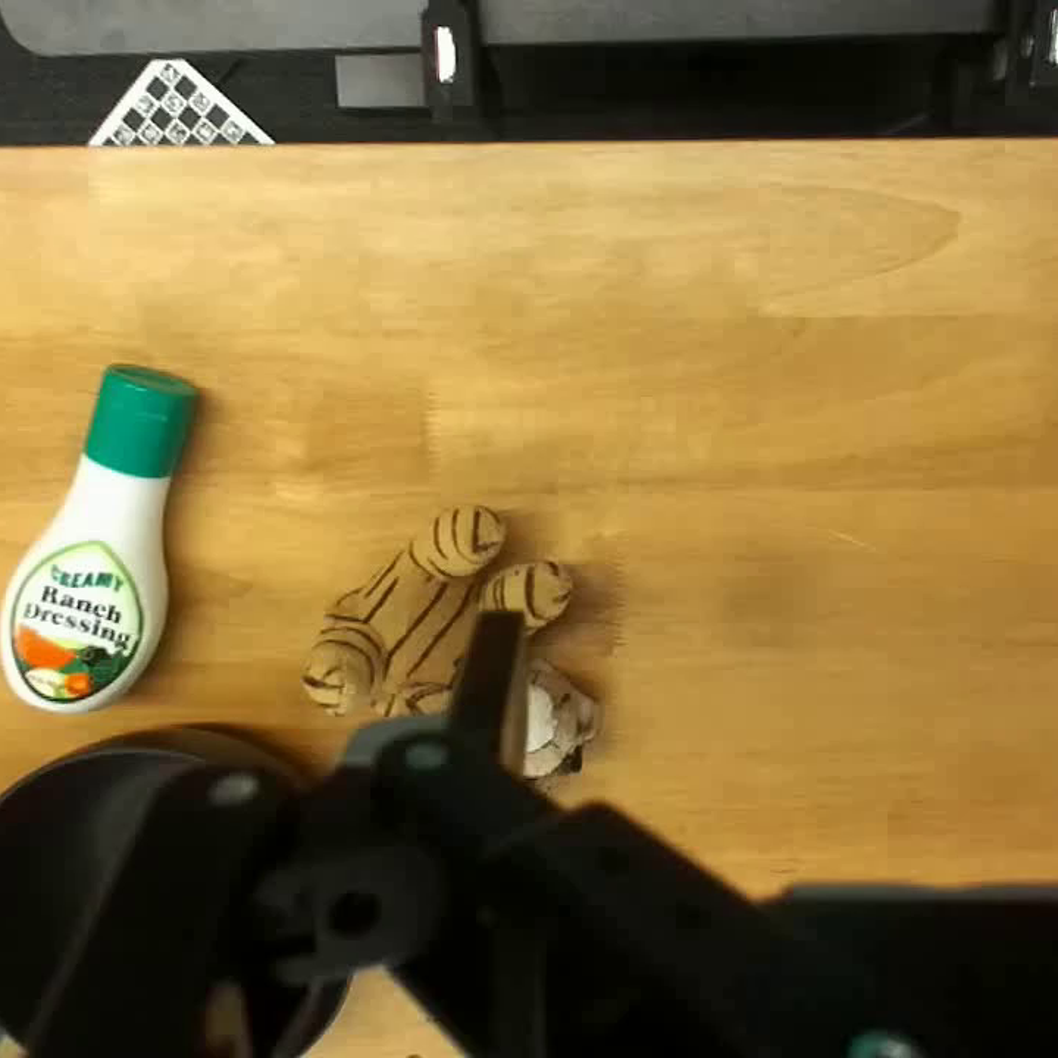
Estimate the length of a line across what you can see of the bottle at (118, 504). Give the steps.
Physical span ≈ 15.1 cm
Opposite edges: (50, 709), (162, 374)
Span in the image = sqrt((162 - 50)^2 + (709 - 374)^2) = 353 px
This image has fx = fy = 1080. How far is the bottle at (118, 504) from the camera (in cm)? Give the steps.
Depth = focal length * physical span / span in the image = 1080 * 15.1 / 353 = 46.2 cm
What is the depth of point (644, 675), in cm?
50.3
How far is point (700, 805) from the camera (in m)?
0.52
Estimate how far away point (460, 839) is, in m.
0.10
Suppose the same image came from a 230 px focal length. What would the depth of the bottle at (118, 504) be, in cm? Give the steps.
Depth = focal length * physical span / span in the image = 230 * 15.1 / 353 = 9.8 cm
